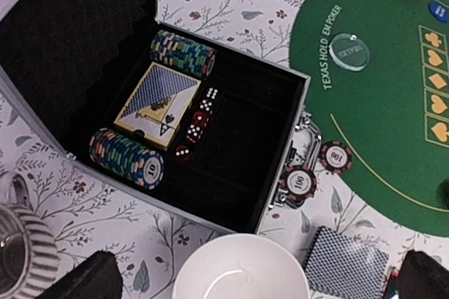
How far does the white bowl seen at x=239, y=293 sit to either side of the jaws? Answer: Left: 1.9 centimeters
How far left or right should I steer the arm to line up with the case seen at x=59, y=35? Answer: Left: 15.5 centimeters
Teleop check — nudging the hand 30 centimeters forward, would it still be short of the white bowl seen at x=239, y=293? Answer: No
What is the remaining forward travel for the fingers to reach the case seen at x=59, y=35? Answer: Around 16.7 centimeters
wrist cam says up or down from the gripper's centerline for the case seen at x=59, y=35? Answer: Up
vertical offset, wrist-cam image, gripper line to the white bowl seen at x=239, y=293 Answer: Down: 21.2 centimeters
